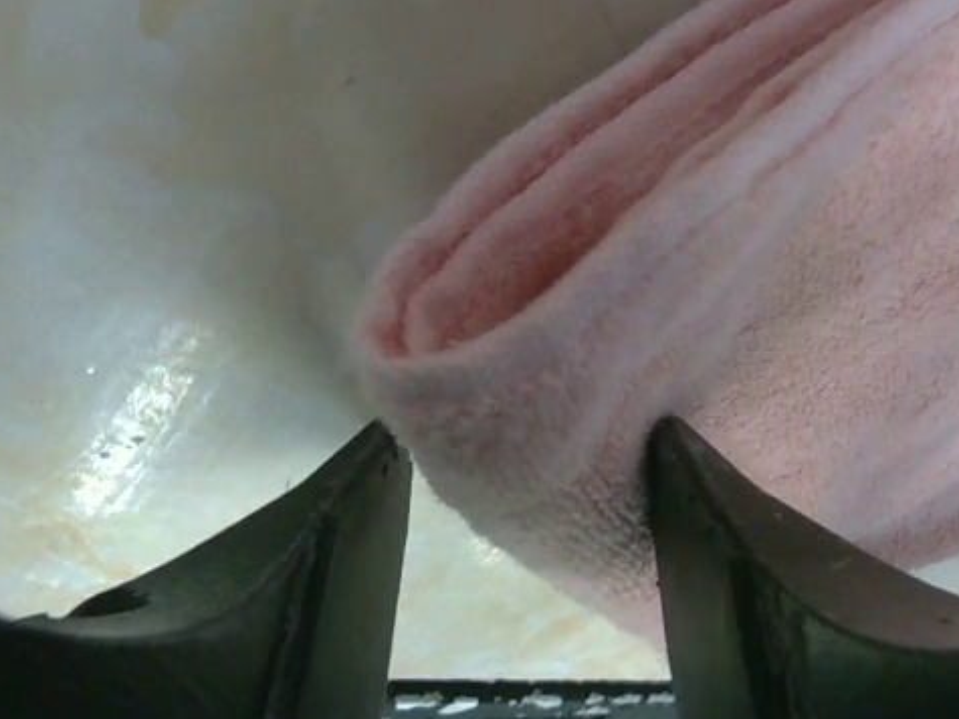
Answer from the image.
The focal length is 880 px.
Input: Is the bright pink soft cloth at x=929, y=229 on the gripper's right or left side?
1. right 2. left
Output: 1
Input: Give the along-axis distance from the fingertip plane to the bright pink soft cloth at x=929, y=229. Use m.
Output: 0.022 m.
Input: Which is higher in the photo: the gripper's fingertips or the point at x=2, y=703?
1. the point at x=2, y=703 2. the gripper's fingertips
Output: 2
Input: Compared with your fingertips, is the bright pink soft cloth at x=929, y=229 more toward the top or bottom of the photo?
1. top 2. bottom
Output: 1
